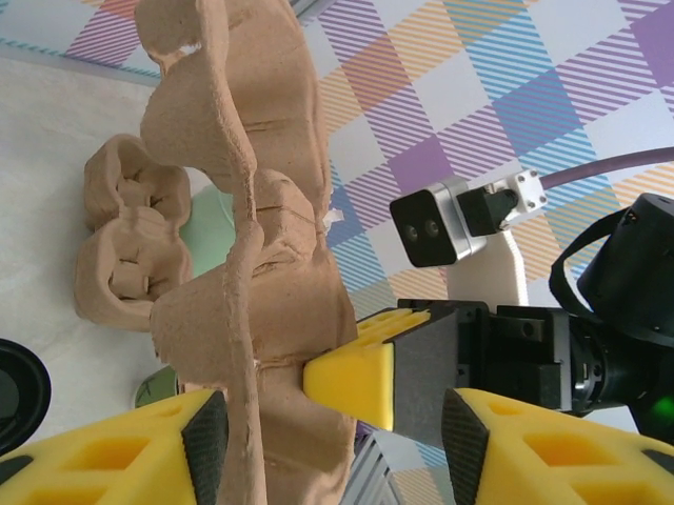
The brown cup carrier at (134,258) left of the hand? yes
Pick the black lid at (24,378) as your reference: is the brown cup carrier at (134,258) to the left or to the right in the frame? right
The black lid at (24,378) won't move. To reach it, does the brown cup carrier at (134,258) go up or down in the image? down
